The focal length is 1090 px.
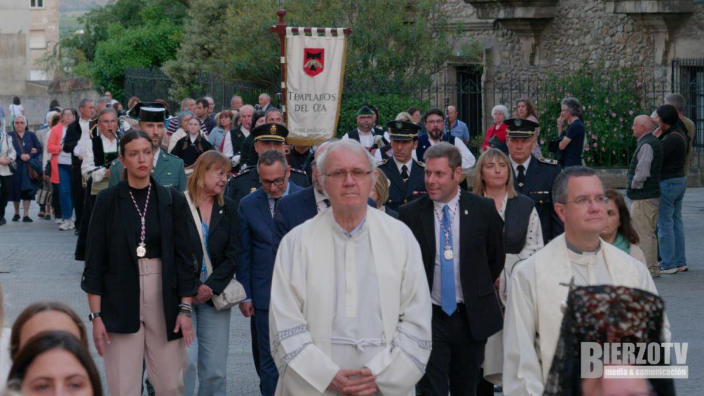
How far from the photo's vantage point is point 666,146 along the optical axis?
1283cm

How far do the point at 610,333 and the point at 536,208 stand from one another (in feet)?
15.2

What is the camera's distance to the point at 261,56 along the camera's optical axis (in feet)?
79.4

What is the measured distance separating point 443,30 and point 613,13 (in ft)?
13.9

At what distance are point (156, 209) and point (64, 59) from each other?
68.8 meters

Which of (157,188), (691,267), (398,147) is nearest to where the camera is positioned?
(157,188)

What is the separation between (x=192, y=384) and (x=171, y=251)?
133 cm

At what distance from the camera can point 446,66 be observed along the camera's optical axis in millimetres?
26312

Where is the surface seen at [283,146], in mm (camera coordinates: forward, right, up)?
(9820, -621, 465)

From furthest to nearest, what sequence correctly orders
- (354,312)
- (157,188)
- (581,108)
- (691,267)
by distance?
(581,108) → (691,267) → (157,188) → (354,312)

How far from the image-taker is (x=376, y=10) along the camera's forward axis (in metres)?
23.3

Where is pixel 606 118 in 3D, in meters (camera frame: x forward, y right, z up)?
(21.41, 5.00, 1.57)

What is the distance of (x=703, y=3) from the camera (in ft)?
60.4

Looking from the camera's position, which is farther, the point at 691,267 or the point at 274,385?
the point at 691,267

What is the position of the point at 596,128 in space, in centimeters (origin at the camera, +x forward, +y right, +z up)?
(2125, 476, 135)

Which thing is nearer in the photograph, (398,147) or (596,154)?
(398,147)

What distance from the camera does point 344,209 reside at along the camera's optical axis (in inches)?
205

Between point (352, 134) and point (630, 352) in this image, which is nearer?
point (630, 352)

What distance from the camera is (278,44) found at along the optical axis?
24.3m

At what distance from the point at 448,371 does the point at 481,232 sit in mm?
873

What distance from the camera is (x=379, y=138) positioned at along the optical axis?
44.8 ft

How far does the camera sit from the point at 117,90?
40.2 metres

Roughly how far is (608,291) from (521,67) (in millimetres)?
21858
